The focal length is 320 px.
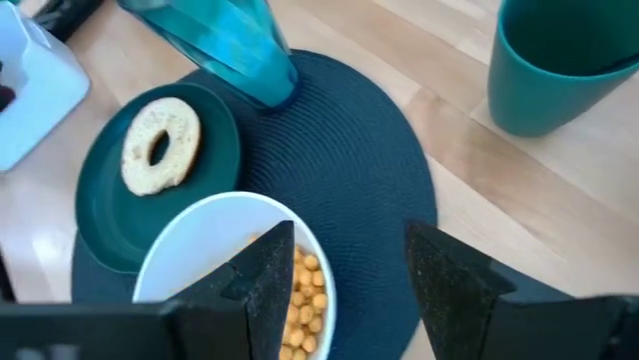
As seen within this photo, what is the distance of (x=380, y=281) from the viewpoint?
25.4 cm

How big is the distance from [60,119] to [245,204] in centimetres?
38.3

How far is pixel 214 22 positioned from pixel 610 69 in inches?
9.65

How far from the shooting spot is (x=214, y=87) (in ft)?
1.22

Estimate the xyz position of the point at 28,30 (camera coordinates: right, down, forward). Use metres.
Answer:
(-0.360, -0.184, 0.399)

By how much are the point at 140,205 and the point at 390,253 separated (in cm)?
27.0

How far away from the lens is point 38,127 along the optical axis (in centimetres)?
43.7

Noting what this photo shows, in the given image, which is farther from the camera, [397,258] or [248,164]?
[248,164]

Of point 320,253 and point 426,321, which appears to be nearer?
point 426,321

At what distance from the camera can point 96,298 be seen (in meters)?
0.34

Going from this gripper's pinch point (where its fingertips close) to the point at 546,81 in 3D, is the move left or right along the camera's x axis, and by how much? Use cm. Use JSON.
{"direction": "right", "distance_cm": 11.2}

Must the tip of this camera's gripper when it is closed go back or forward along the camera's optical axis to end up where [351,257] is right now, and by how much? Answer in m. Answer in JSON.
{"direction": "forward", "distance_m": 0.157}

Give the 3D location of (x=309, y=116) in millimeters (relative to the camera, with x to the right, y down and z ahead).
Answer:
(-9, -61, 319)

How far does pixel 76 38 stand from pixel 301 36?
40.0 cm

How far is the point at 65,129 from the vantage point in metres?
0.45

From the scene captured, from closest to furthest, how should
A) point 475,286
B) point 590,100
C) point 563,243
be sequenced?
1. point 475,286
2. point 590,100
3. point 563,243

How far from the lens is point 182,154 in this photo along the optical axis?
0.33m

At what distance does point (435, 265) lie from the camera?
0.08m

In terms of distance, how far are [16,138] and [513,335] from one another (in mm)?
580

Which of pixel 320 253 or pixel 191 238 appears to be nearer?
pixel 320 253

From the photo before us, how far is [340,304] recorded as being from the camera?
259 millimetres

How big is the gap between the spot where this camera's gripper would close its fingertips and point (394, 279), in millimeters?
162

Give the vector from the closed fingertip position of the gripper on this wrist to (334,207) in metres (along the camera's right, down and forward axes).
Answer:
(0.004, 0.007, 0.174)

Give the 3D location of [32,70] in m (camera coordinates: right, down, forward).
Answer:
(-0.351, -0.132, 0.394)

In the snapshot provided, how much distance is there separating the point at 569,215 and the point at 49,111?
592 millimetres

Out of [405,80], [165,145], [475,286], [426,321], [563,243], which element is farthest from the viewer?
[165,145]

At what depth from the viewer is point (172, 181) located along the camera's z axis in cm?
32.9
